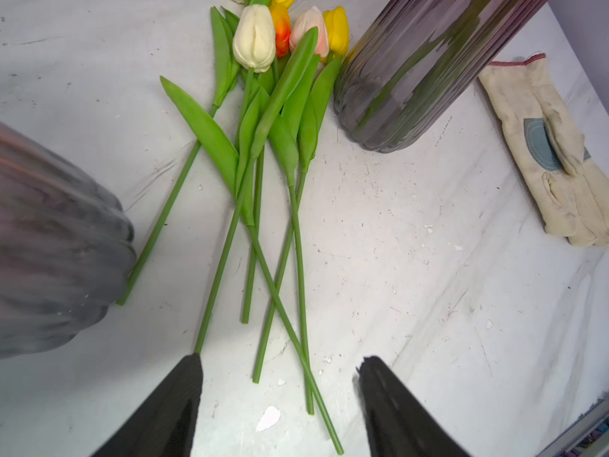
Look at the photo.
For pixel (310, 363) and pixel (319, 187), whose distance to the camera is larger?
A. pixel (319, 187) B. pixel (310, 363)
A

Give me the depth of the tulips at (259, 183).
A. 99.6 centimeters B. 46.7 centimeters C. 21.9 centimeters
C

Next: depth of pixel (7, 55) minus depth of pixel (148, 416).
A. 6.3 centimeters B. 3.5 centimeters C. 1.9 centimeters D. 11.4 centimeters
D

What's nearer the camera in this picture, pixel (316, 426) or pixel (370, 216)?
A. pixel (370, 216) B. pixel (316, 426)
B

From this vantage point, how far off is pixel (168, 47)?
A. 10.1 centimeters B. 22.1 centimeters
B

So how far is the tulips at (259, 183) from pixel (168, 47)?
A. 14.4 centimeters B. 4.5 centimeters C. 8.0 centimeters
A

